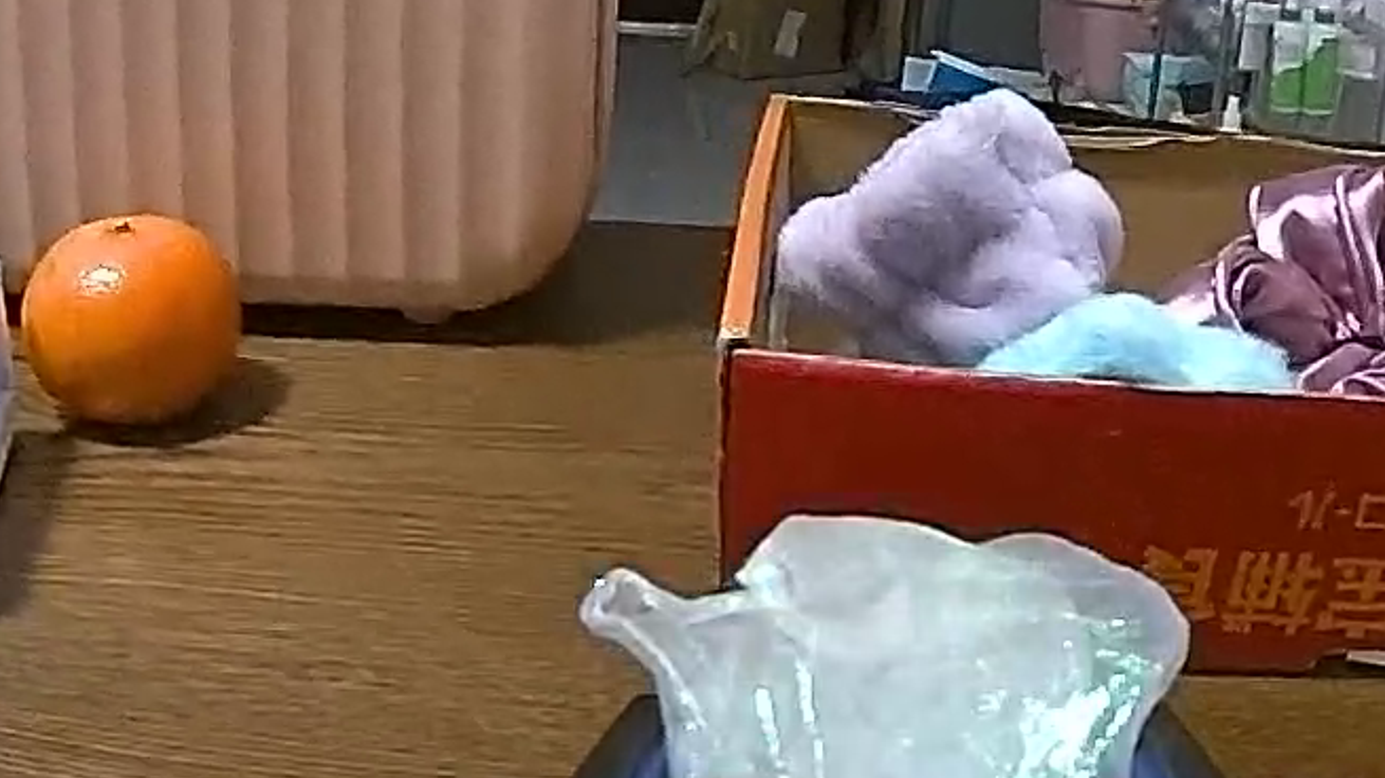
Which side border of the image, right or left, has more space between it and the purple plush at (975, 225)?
left
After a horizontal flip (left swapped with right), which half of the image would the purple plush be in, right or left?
left
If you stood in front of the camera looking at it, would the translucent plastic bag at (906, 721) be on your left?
yes
